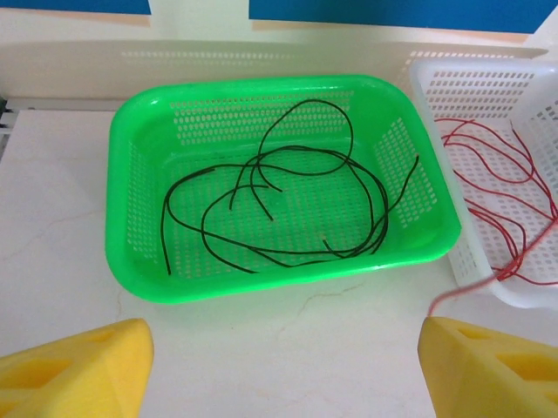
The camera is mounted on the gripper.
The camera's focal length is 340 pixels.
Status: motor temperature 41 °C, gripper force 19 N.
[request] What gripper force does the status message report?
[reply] 19 N
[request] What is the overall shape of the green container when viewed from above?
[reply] A rectangle with rounded corners
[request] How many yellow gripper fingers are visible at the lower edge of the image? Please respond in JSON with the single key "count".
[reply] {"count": 2}
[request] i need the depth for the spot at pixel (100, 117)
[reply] 508 mm from the camera.
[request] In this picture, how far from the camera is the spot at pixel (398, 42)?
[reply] Roughly 494 mm.
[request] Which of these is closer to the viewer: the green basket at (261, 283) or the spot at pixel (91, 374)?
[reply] That's the spot at pixel (91, 374).
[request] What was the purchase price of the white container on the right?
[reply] The purchase price of the white container cannot be determined from the photograph.
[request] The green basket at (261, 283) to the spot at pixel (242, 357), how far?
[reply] My estimate is 116 mm.
